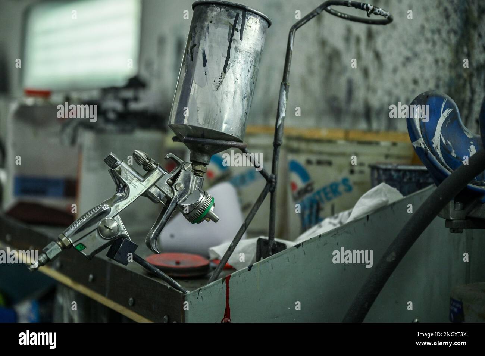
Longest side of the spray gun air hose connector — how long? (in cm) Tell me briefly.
Roughly 4.8 cm at its longest.

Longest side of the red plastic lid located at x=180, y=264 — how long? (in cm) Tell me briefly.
Roughly 8.0 cm at its longest.

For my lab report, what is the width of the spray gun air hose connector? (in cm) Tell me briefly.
Close to 1.4 cm.

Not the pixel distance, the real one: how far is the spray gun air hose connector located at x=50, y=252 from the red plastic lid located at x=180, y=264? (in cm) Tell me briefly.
Roughly 24.0 cm.

